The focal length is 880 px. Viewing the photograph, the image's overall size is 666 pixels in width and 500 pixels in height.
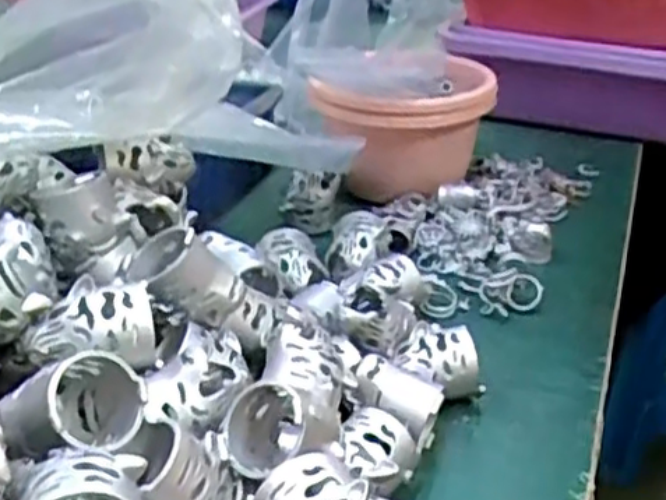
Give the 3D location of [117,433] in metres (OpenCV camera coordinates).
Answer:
(-0.087, 0.075, 0.365)

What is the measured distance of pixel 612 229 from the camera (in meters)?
0.669

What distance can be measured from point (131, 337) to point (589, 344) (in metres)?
0.282

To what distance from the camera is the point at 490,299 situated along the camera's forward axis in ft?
1.830

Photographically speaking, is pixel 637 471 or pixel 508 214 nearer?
pixel 508 214

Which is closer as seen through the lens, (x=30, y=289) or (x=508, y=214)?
(x=30, y=289)

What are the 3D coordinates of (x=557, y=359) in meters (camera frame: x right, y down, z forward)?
(0.132, 0.064, 0.505)

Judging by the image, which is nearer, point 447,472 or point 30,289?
point 30,289

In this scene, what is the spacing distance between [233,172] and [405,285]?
6.67 inches

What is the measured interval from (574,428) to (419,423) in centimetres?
9.7

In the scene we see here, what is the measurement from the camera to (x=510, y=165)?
2.389 feet

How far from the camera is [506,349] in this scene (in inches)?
20.25

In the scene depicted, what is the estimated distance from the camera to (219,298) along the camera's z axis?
0.433 metres

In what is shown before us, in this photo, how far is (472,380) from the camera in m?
0.462

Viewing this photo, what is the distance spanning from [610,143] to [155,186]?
0.461 metres

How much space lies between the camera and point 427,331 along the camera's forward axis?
475 millimetres

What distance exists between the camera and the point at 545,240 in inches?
24.10

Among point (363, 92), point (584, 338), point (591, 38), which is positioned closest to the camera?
point (584, 338)

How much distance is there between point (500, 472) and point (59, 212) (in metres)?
0.248

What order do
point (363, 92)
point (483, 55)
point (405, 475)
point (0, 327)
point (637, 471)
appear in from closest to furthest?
point (0, 327) → point (405, 475) → point (363, 92) → point (483, 55) → point (637, 471)

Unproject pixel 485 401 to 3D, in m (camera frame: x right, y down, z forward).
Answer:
(0.084, 0.083, 0.478)

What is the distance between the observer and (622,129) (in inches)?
30.90

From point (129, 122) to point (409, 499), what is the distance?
0.264 meters
